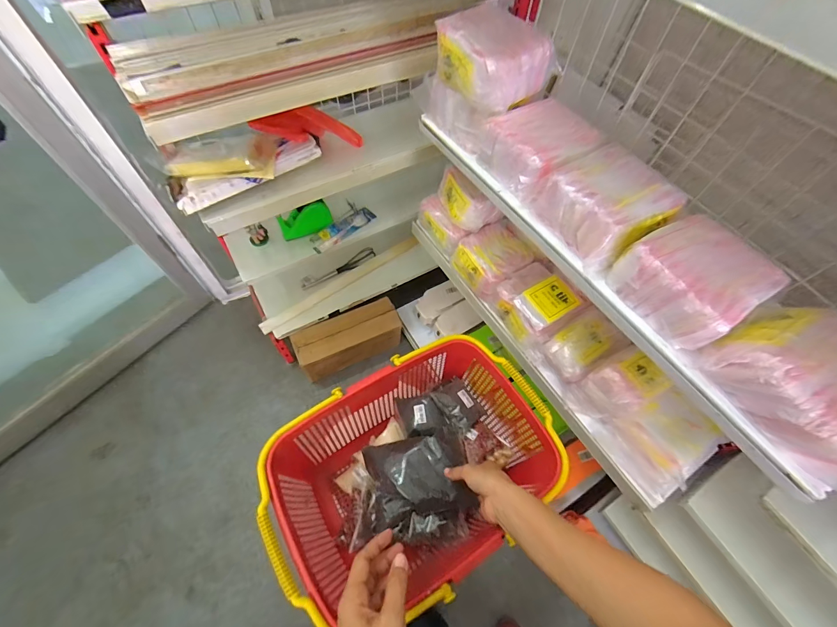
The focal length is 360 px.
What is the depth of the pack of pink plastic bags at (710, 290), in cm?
53.4
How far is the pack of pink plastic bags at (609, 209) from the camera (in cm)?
59.5
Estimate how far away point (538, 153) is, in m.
0.62
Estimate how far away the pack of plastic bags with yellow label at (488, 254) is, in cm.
93.8
